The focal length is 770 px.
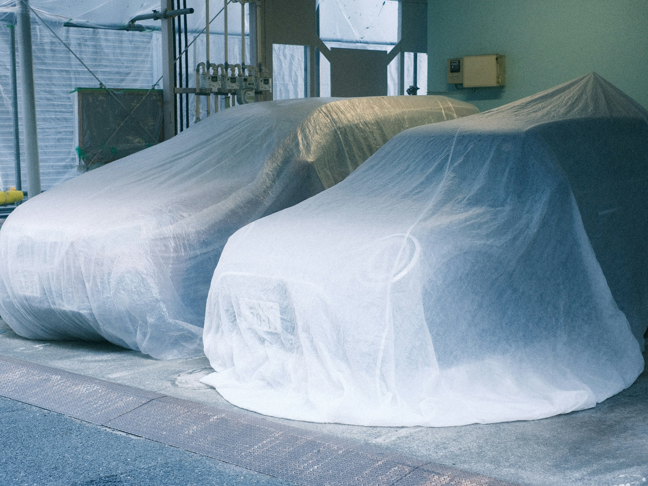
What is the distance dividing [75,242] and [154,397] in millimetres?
1310

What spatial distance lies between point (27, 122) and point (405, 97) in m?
4.04

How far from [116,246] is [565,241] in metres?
2.54

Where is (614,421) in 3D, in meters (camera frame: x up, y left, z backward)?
(-0.78, -1.27, -3.41)

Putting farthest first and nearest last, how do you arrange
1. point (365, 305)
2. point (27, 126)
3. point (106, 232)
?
point (27, 126), point (106, 232), point (365, 305)

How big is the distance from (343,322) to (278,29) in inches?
309

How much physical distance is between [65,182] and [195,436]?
3.42m

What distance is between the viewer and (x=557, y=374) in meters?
3.62

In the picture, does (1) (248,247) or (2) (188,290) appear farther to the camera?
(2) (188,290)

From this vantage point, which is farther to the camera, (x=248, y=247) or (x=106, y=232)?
(x=106, y=232)

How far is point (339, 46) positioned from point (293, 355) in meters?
8.61

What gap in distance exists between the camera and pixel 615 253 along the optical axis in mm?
4159

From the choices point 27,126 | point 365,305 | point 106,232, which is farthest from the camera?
point 27,126

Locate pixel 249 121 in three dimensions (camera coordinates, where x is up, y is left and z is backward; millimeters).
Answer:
(899, 553, -5739)

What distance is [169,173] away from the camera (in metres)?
5.39

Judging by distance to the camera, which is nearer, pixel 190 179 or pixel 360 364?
pixel 360 364

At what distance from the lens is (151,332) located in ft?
15.1

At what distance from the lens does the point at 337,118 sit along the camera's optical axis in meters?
5.72

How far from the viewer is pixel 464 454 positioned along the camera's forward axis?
309 centimetres

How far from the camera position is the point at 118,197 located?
16.6 feet

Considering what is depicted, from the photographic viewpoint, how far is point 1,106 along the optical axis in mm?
9309

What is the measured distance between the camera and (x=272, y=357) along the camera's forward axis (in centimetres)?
377

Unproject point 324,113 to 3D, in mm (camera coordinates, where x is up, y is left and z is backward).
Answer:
(956, -2, -5703)
